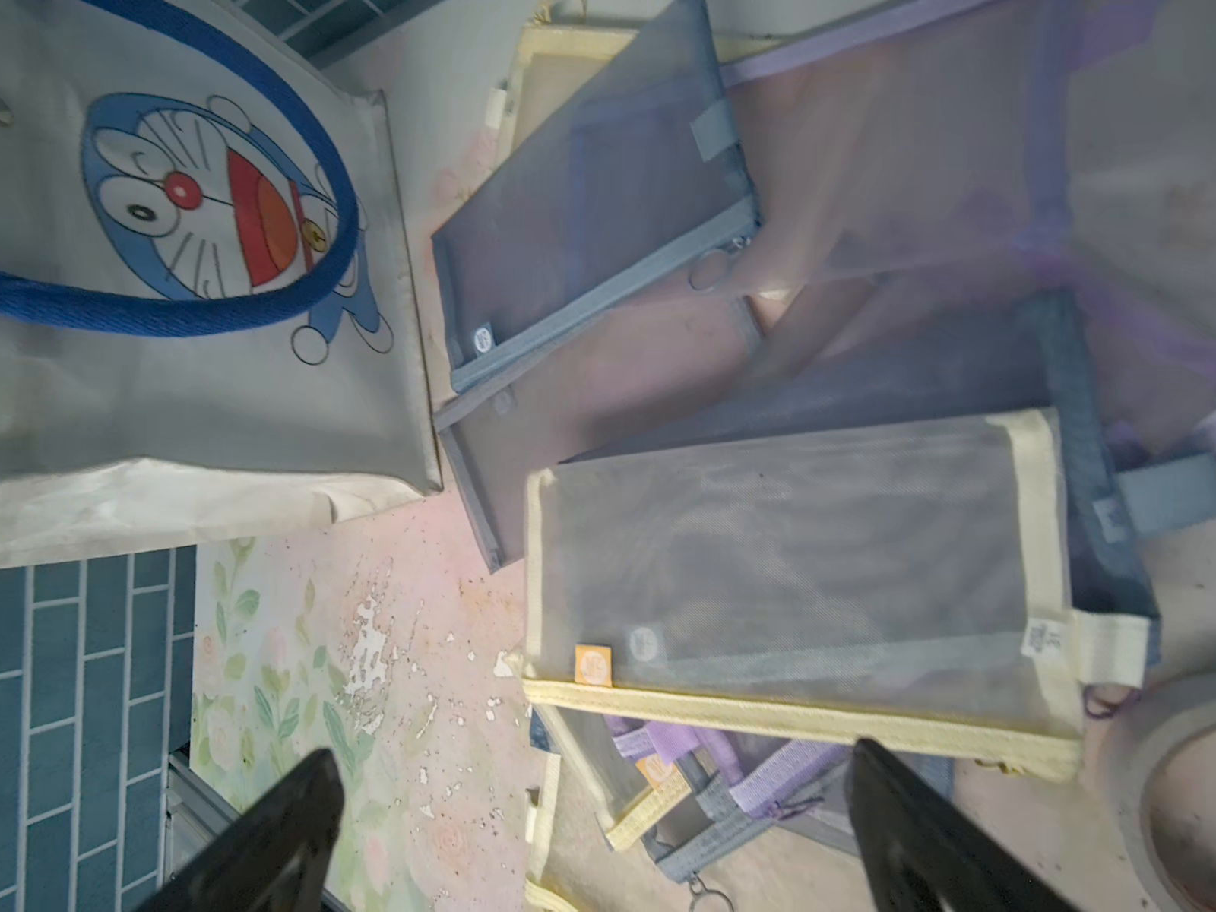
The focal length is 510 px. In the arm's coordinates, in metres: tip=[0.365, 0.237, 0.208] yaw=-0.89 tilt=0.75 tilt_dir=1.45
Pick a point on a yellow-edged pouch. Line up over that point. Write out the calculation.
Yellow-edged pouch: pixel (791, 567)
Spot straight below the gripper: (766, 617)
Offset right in the image ≈ 0.009 m
Offset up in the image ≈ 0.019 m
Image right, in the arm's axes = (cos(yaw), sin(yaw)) = (cos(-0.89), sin(-0.89)) = (0.629, -0.777)
Image up, in the arm's axes = (-sin(yaw), cos(yaw)) = (0.777, 0.629)
Move = offset right * image right + offset up * image up = 0.009 * (0.629, -0.777) + 0.019 * (0.777, 0.629) = (0.020, 0.005) m
Goal = tip + move = (0.365, 0.237) + (0.020, 0.005) = (0.385, 0.242) m
Distance to move = sqrt(0.020^2 + 0.005^2) = 0.021 m
Lined up before moving (within 0.02 m)? 0.021 >= 0.02, so no
